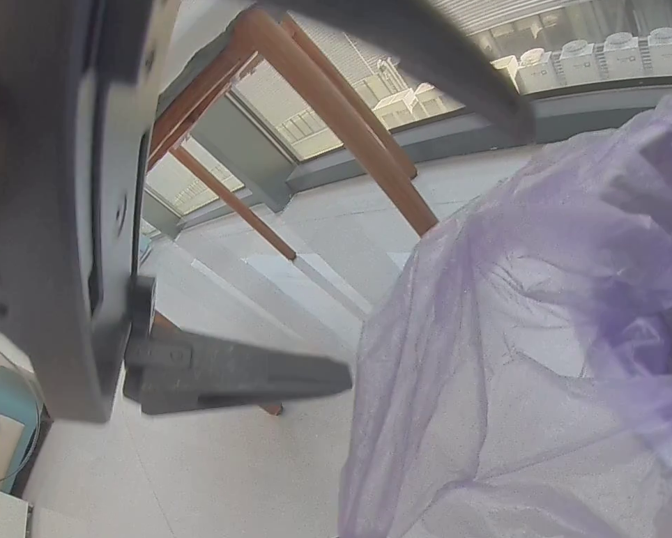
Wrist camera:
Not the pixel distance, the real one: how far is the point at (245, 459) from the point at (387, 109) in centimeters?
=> 80.9 cm.
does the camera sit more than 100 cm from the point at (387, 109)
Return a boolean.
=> False
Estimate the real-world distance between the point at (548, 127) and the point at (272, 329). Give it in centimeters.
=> 64.9 cm.
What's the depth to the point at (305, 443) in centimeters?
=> 49.2 cm.
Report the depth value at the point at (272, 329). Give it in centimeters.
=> 76.2 cm.
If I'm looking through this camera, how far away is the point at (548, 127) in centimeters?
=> 54.4 cm.
